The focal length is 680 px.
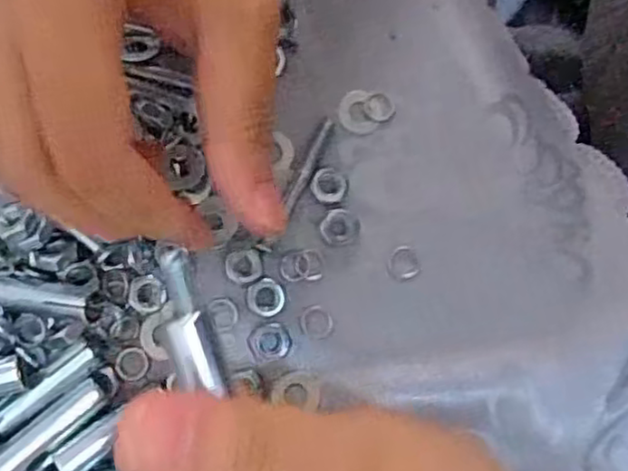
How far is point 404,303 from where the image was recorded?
24.5 centimetres

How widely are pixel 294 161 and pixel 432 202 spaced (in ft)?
0.174

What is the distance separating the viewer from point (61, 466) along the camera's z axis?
0.218 metres

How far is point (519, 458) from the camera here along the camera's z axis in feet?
0.775

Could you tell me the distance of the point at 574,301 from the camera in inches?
9.76

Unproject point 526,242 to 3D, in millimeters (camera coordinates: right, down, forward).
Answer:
(77, 2, 251)

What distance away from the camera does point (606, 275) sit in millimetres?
253

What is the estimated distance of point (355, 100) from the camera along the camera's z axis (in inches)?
10.00

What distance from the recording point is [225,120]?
0.532 ft

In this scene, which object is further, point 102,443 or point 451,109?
point 451,109

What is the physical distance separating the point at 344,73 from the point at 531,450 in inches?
5.84

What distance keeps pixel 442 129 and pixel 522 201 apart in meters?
0.040

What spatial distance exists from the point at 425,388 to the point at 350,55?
12.4 cm

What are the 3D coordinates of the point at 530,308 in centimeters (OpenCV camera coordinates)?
(7.7, 2.6, 24.6)

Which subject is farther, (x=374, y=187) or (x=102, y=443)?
(x=374, y=187)

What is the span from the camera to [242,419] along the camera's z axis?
5.39 inches

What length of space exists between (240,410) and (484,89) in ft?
0.563

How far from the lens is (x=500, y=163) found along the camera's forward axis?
25.4cm

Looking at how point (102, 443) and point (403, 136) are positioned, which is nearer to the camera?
point (102, 443)

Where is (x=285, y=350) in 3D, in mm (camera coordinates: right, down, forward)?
(-10, 40, 240)

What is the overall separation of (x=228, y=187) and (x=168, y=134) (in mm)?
86
